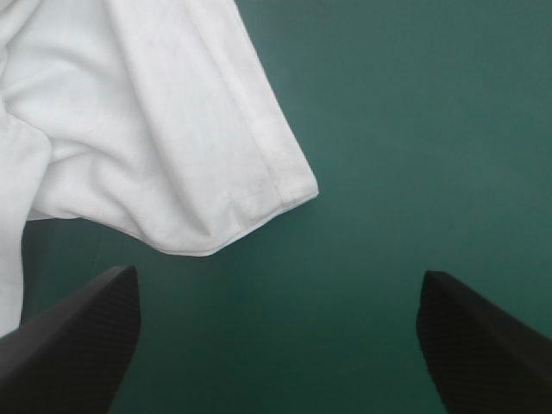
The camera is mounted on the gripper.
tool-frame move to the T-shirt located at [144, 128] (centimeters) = left: 7.3, then up: 2.1, then forward: 12.5
